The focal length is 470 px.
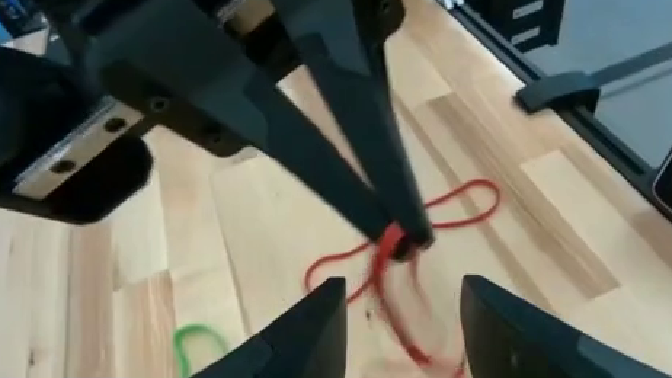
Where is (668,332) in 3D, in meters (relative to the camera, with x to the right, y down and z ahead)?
(0.182, 0.078, 0.241)

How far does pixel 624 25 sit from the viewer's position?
1.764 meters

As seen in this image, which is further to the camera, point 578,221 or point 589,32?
point 589,32

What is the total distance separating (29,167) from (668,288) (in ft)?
1.014

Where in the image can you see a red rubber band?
(389, 239)

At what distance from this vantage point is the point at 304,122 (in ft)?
0.345

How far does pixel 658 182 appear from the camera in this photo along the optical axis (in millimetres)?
281

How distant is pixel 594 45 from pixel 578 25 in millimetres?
152

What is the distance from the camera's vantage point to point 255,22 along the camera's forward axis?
135 mm

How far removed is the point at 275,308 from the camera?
12.16 inches

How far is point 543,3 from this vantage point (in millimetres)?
666

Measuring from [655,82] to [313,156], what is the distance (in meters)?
1.826

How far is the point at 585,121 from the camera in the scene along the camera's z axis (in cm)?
35.4

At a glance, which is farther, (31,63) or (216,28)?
(31,63)

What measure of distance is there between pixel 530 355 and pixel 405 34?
1.502 ft

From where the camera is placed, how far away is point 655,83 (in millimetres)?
1528

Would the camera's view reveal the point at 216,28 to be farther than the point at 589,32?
No

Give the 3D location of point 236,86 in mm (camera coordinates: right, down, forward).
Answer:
(-22, -23, 110)
